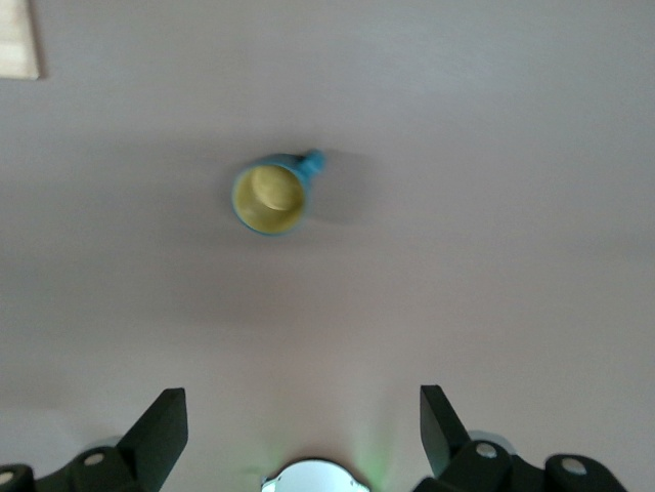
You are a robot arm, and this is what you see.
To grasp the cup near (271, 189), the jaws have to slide left.
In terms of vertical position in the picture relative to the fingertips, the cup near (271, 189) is further up.
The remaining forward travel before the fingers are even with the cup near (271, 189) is 36cm.
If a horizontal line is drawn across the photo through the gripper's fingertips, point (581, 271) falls above it.
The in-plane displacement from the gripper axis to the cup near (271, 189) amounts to 6cm left and 9cm up.
